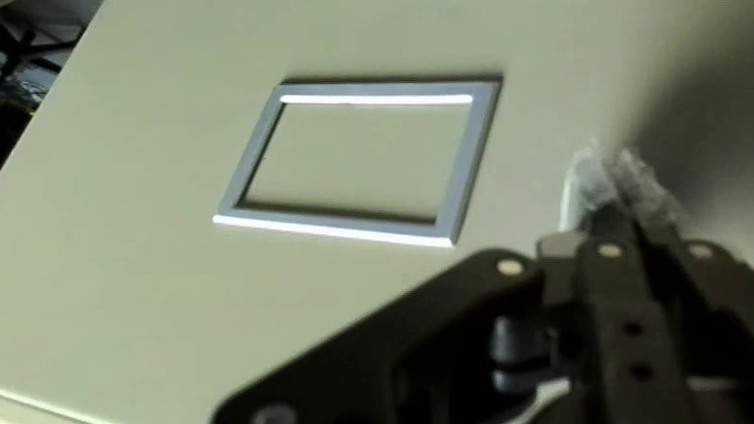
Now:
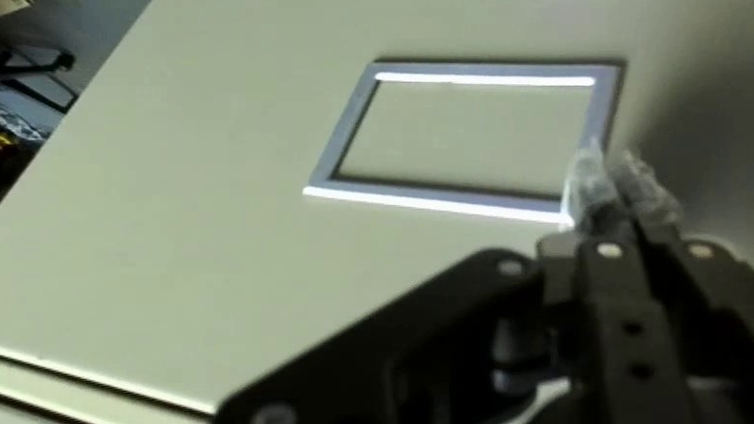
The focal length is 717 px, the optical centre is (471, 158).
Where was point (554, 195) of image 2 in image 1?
[432, 218]
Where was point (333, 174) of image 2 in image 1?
[240, 201]
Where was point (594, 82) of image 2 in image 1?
[472, 100]
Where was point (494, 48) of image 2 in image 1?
[389, 65]
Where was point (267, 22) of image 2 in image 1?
[191, 43]
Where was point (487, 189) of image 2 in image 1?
[374, 213]
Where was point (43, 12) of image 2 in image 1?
out of view
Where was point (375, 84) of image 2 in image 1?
[280, 107]
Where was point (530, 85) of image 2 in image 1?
[417, 104]
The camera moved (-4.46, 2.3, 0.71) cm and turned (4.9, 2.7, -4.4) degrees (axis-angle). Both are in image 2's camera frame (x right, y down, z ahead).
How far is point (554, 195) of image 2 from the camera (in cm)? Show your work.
In image 1: (432, 218)
Lens distortion: small
Without the rotation = (432, 218) rotated by (-4.9, -2.7, 4.4) degrees = (390, 276)
Shift in x = 390 - 554 = -164 px
Pixels from centre = 390 - 471 = -81 px
Depth = (focal length × move right - pixels from centre × move ahead) / shift = (717 × (-4.46) - (-81) × 0.71) / (-164) = (-3197.82 - (-57.51)) / (-164) = -3140.31 / (-164) = 19.1 cm
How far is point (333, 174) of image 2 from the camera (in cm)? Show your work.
In image 1: (240, 201)
Lens distortion: small
Without the rotation = (240, 201) rotated by (-4.9, -2.7, 4.4) degrees = (195, 245)
Shift in x = 195 - 333 = -138 px
Pixels from centre = 195 - 471 = -276 px
Depth = (focal length × move right - pixels from centre × move ahead) / shift = (717 × (-4.46) - (-276) × 0.71) / (-138) = (-3197.82 - (-195.96)) / (-138) = -3001.86 / (-138) = 21.8 cm
